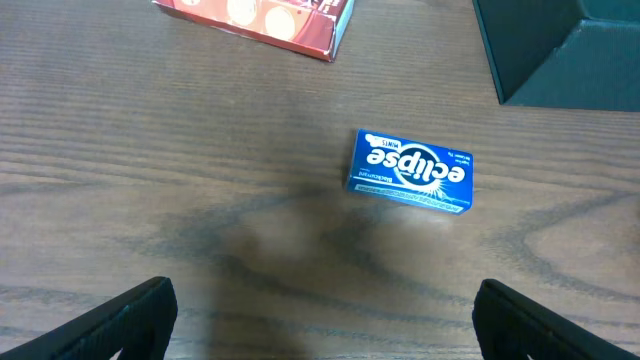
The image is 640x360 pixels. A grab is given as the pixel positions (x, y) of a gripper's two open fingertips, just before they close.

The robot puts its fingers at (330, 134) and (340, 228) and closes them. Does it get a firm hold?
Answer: No

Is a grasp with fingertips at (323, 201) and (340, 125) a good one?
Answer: No

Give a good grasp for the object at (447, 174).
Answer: [[415, 138], [426, 230]]

